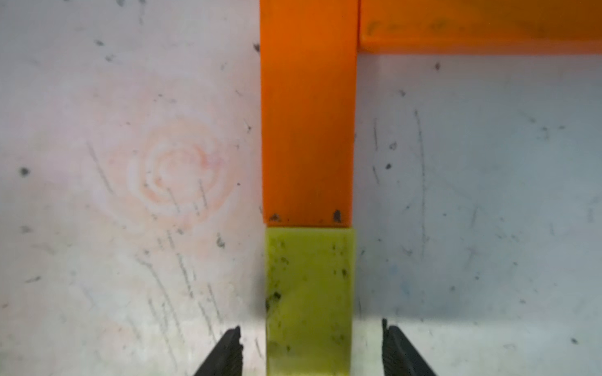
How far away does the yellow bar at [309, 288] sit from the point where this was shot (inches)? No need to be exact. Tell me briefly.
Estimated at 4 in.
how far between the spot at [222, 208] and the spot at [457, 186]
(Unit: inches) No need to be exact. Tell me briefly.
Just about 3 in.
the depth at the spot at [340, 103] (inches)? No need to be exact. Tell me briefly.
Close to 3 in.
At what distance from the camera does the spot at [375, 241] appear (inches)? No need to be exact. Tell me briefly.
Approximately 4 in.
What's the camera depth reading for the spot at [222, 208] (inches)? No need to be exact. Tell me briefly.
Roughly 4 in.
